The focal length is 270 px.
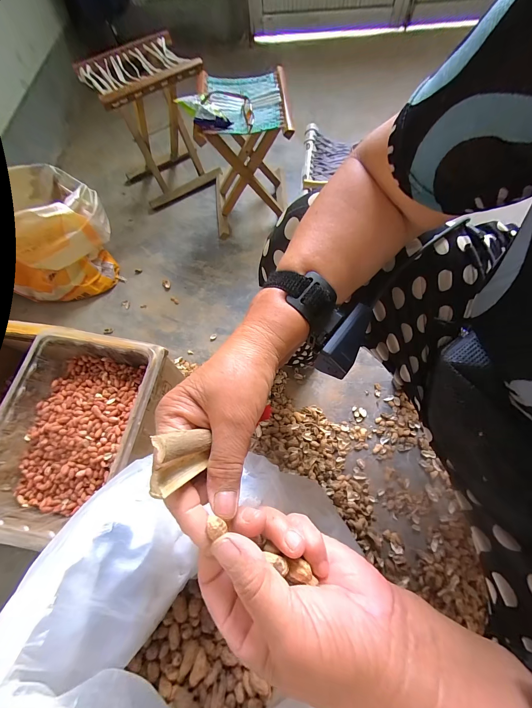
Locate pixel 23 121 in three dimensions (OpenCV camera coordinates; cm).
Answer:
(-97.7, -93.7, 108.9)

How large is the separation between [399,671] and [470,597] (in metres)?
0.641

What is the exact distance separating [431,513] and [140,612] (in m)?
0.641

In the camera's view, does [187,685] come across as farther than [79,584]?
Yes

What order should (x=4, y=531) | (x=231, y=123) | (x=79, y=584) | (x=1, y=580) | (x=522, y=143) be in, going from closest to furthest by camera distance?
1. (x=522, y=143)
2. (x=79, y=584)
3. (x=4, y=531)
4. (x=1, y=580)
5. (x=231, y=123)

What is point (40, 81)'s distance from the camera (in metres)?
1.152

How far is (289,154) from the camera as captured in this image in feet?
3.615

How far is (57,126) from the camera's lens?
1.177 meters

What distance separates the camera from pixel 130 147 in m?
1.244

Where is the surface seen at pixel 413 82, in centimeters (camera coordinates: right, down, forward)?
(73.1, -134.8, 134.2)

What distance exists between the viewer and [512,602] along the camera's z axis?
23.0 centimetres

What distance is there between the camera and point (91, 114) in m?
1.245

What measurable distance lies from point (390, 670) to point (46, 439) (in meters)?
0.557

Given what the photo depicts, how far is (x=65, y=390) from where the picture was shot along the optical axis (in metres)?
0.505

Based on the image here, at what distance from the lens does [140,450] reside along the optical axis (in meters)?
0.607

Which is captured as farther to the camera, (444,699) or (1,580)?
(1,580)

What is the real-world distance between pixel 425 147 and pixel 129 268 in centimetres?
93.9

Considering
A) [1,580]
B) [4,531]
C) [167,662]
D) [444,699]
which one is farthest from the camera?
[1,580]

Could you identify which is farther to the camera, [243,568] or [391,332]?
[391,332]

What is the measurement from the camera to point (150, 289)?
889 mm

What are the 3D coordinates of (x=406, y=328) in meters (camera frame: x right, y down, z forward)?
(0.171, -0.031, 0.331)

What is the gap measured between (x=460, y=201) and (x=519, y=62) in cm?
8.1

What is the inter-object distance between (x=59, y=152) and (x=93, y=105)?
0.908ft
